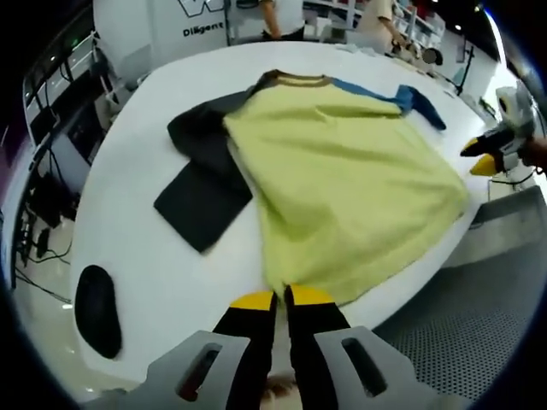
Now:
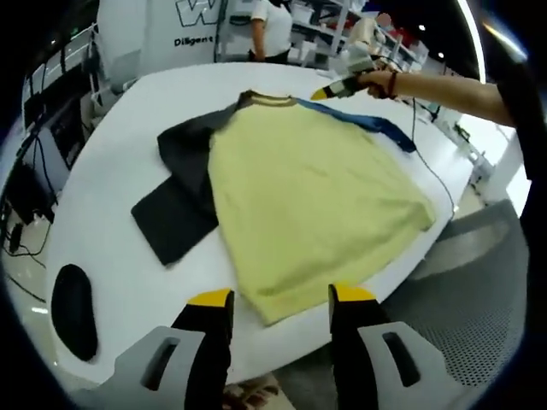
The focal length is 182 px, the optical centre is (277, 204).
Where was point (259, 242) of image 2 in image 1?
[289, 230]
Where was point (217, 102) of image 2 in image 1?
[236, 85]
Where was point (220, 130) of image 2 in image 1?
[240, 111]
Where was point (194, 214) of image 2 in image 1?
[219, 203]
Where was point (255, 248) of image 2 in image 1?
[285, 238]
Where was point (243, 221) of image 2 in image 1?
[271, 208]
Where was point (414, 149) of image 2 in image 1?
[444, 126]
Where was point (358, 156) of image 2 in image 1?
[389, 134]
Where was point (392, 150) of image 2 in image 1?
[422, 129]
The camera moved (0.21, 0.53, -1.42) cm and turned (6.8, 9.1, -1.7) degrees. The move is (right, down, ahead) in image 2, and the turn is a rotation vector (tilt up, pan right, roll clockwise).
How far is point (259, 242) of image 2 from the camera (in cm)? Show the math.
Match in image 1: (289, 230)
Lens distortion: small
With the camera's turn undone = (289, 230) rotated by (-6.8, -9.1, 1.7) degrees = (259, 253)
Disparity in y = 253 - 242 = 11 px
Pixels from centre = 253 - 204 = 49 px
Depth = (focal length * move down - pixels from centre * move ahead) / disparity = (182 * 0.53 - 49 * (-1.42)) / 11 = (96.46 - (-69.58)) / 11 = 166.04 / 11 = 15.1 cm
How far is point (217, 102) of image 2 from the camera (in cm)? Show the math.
Match in image 1: (236, 85)
Lens distortion: too large to triangulate
Estimated depth: about 35.5 cm
